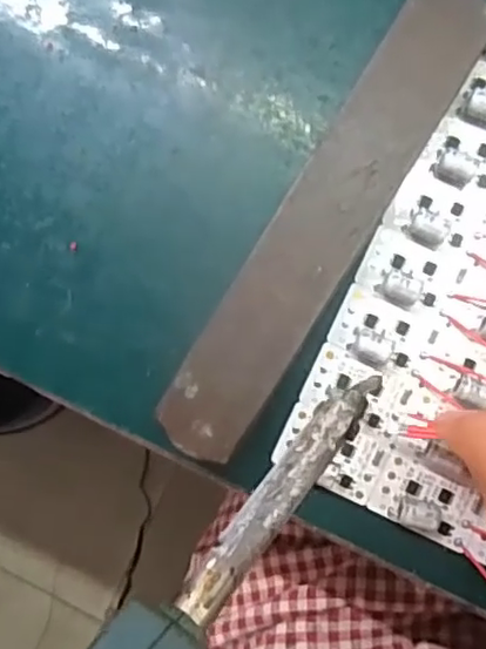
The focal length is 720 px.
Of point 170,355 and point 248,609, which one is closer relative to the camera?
point 170,355

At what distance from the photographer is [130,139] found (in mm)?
293

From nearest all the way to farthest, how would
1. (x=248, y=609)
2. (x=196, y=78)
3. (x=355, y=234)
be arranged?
(x=355, y=234)
(x=196, y=78)
(x=248, y=609)

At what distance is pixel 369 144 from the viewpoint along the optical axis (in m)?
0.268

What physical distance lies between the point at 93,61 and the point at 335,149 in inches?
4.26

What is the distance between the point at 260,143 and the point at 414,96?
0.061 metres

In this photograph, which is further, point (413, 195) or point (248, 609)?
point (248, 609)

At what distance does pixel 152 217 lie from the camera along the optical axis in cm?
29.1

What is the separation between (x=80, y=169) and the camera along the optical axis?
293 millimetres

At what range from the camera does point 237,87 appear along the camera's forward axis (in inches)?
11.43

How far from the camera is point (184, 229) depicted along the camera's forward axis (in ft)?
0.949

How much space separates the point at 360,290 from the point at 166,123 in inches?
4.08

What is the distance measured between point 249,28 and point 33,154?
102mm

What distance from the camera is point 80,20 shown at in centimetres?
29.7

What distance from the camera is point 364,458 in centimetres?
27.5

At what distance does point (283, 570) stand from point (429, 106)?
0.823 feet

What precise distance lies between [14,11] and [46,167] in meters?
0.067

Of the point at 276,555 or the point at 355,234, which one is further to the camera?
the point at 276,555

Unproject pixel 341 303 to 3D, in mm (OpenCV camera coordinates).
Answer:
(38, -8, 279)

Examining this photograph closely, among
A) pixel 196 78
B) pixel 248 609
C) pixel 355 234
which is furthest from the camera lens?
pixel 248 609

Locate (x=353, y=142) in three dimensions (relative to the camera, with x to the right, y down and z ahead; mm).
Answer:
(41, -68, 269)

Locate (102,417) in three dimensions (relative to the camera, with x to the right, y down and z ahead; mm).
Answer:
(-56, 37, 287)

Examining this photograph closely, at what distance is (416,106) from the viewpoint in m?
0.269
